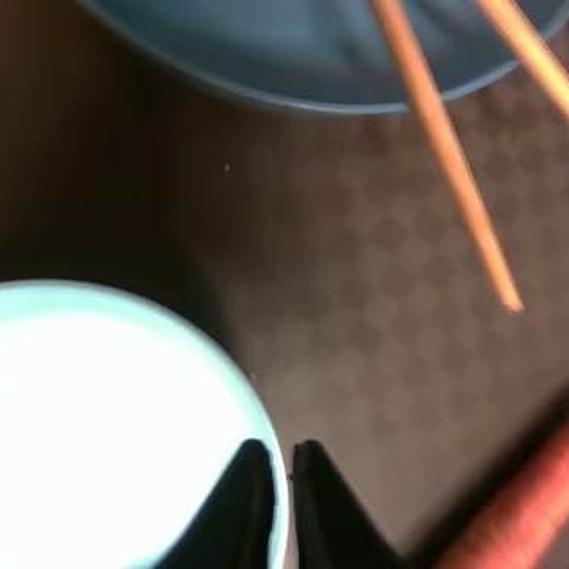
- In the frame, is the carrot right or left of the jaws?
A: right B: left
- A
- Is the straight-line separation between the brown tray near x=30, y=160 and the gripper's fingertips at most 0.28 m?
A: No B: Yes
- B
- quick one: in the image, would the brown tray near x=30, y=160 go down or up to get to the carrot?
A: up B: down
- B
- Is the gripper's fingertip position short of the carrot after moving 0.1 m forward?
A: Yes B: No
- B
